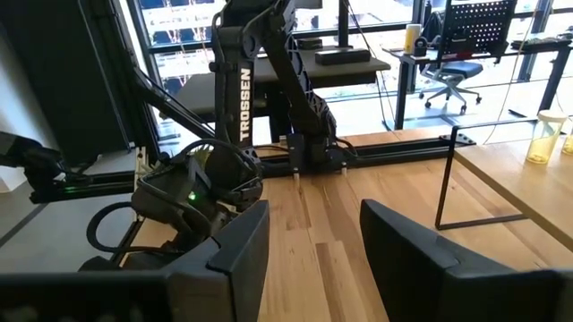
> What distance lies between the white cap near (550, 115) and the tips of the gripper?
I'd put it at 377 mm.
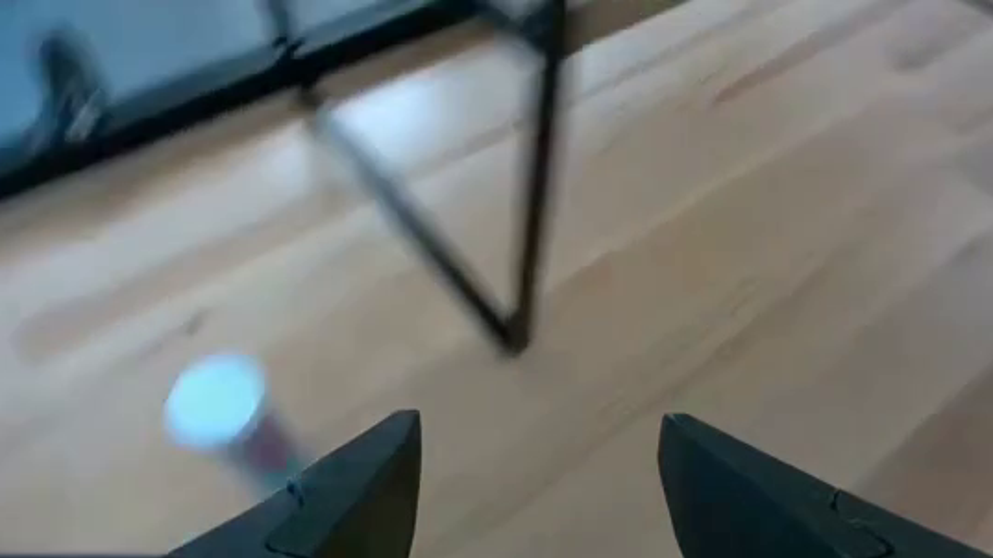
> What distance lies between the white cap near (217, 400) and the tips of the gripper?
I'd put it at 105 mm.
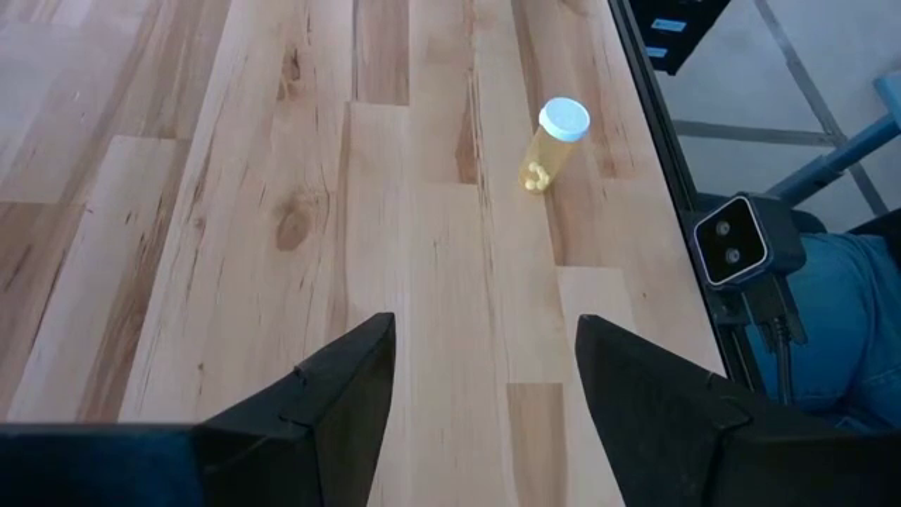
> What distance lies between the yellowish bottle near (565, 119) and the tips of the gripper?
I'd put it at 177 mm.
